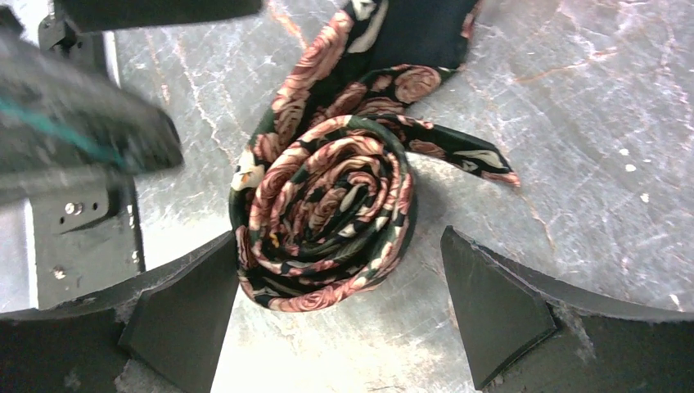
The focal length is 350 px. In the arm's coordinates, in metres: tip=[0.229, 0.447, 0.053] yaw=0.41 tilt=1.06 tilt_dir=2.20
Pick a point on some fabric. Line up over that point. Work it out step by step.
Fabric: at (324, 196)
Spot straight below the gripper: (341, 237)
Offset right in the image ~ -0.005 m
Offset up in the image ~ 0.016 m
Image right, in the arm's axes = (cos(yaw), sin(yaw)) = (cos(0.41), sin(0.41)) = (0.917, 0.399)
Image up, in the arm's axes = (-sin(yaw), cos(yaw)) = (-0.399, 0.917)
Move = offset right * image right + offset up * image up = -0.005 * (0.917, 0.399) + 0.016 * (-0.399, 0.917) = (-0.011, 0.013) m
Goal = tip + move = (0.229, 0.447) + (-0.011, 0.013) = (0.218, 0.460) m
Distance to move = sqrt((-0.011)**2 + 0.013**2) = 0.017 m
Lined up before moving (within 0.02 m)? 0.017 < 0.02, so yes
